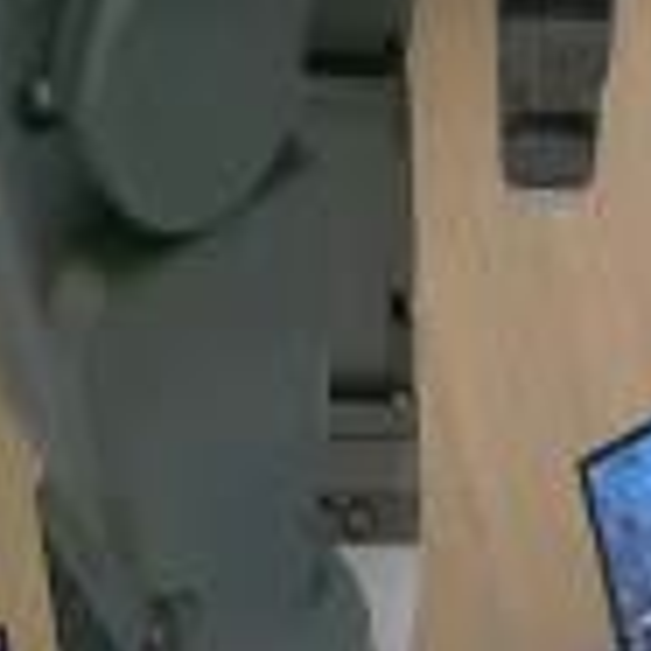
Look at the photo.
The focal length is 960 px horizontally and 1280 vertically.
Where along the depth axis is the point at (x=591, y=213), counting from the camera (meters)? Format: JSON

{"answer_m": 2.832}

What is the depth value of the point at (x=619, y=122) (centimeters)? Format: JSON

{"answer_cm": 281.2}

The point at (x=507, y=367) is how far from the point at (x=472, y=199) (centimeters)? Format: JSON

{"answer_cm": 42.6}

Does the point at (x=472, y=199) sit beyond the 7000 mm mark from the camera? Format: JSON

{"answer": false}

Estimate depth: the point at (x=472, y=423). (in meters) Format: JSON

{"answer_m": 2.969}

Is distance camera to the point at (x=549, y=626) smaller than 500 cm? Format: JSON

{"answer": true}

